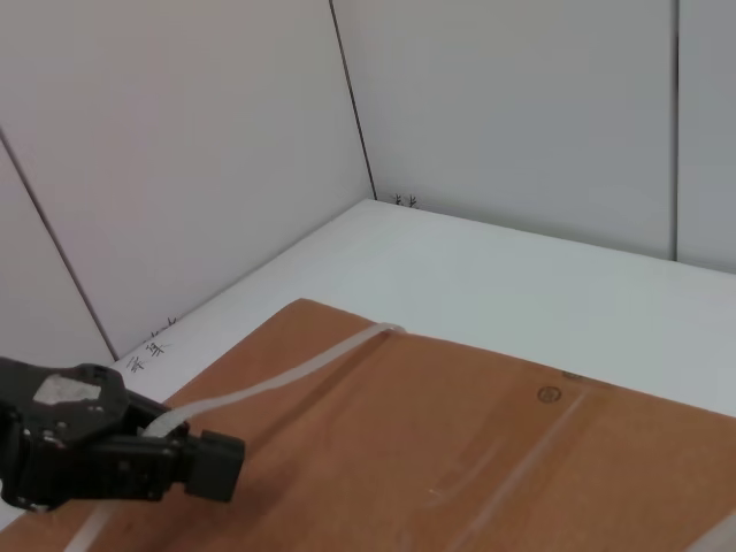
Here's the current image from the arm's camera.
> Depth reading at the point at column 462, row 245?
Approximately 31.8 inches
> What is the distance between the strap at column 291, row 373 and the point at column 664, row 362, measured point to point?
Approximately 12.6 inches
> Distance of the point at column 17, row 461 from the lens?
Approximately 15.0 inches
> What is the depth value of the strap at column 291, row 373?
Approximately 25.4 inches
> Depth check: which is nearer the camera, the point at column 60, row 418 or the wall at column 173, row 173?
The point at column 60, row 418
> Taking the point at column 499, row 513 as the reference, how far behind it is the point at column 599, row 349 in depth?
Approximately 5.5 inches
